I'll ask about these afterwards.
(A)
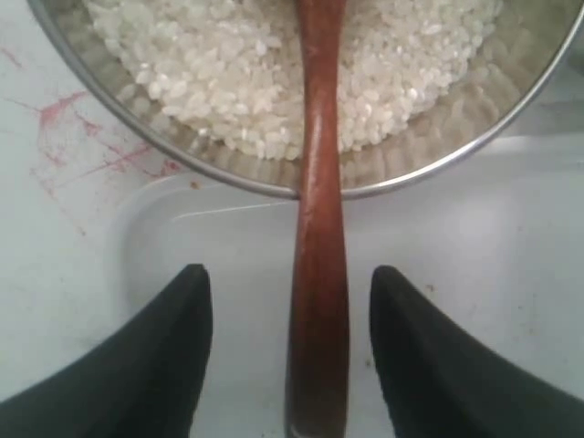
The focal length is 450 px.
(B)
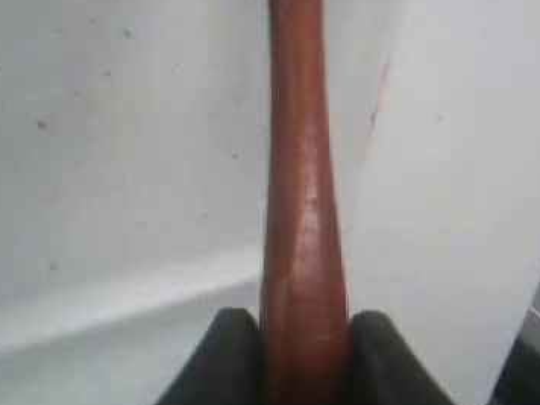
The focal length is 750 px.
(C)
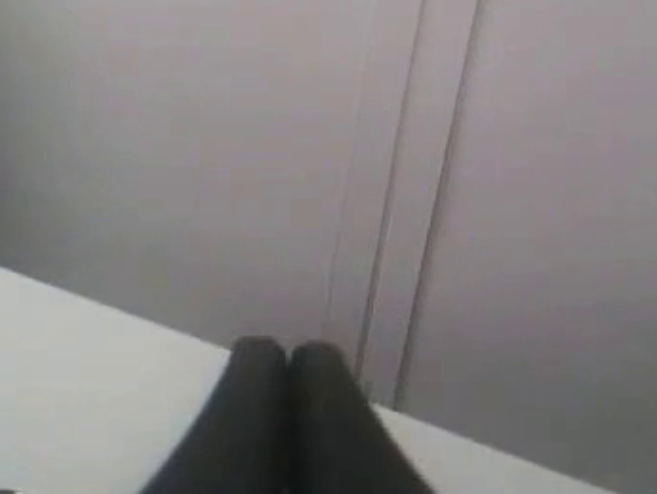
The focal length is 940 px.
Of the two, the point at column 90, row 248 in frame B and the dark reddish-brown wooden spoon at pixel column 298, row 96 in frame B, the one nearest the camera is the dark reddish-brown wooden spoon at pixel column 298, row 96 in frame B.
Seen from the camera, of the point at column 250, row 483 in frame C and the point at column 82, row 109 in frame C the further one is the point at column 82, row 109 in frame C.
